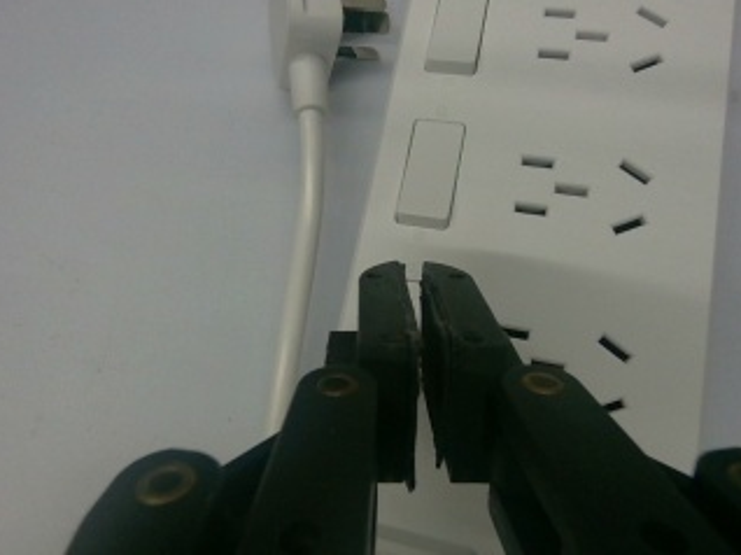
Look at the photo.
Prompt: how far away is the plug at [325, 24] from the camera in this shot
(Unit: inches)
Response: 5.6 inches

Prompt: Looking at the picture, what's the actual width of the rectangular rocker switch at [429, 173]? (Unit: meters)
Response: 0.014 meters

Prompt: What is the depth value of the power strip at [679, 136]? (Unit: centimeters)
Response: 12.4 centimeters

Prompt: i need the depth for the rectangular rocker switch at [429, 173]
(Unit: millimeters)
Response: 132 millimeters

